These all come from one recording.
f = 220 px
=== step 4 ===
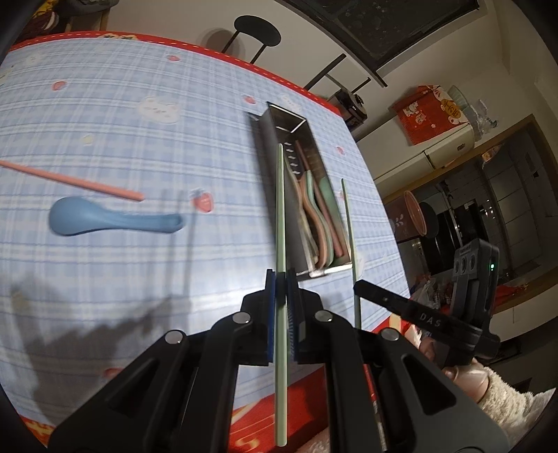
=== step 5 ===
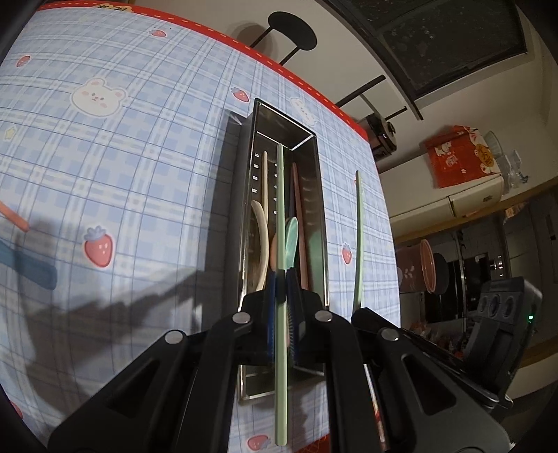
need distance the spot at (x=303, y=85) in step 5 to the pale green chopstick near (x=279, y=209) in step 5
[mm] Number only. 384
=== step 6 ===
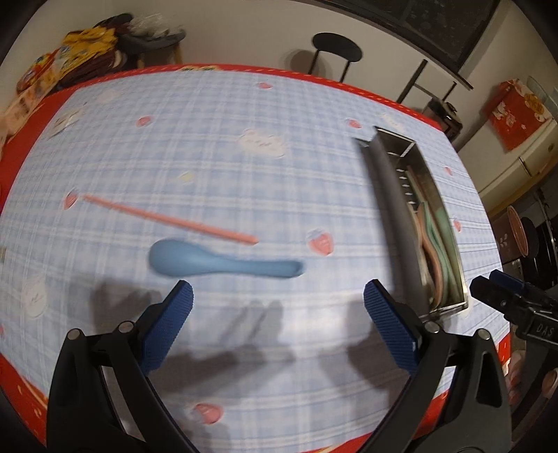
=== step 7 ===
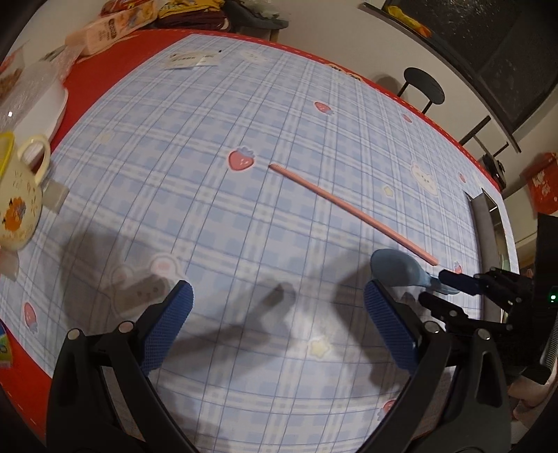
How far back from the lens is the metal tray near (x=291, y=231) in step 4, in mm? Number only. 272
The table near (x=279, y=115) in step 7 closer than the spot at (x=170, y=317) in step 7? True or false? False
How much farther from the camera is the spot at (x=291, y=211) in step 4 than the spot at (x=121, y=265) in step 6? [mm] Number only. 102
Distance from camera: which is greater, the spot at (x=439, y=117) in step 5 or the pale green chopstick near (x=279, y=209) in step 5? spot at (x=439, y=117) in step 5
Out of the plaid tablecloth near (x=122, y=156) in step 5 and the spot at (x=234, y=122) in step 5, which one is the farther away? spot at (x=234, y=122) in step 5
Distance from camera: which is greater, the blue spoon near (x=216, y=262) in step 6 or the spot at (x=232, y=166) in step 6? spot at (x=232, y=166) in step 6
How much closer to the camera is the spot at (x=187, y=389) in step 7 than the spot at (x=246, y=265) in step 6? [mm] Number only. 89
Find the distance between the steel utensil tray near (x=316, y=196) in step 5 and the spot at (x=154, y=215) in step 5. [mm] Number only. 162
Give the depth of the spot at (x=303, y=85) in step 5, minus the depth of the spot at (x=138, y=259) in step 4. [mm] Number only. 230
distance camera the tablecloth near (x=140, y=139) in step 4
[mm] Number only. 203
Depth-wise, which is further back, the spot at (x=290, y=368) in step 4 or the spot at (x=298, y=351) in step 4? spot at (x=290, y=368) in step 4
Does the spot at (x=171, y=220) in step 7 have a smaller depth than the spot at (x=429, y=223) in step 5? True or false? True
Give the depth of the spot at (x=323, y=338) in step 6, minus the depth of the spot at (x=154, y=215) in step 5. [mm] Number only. 30
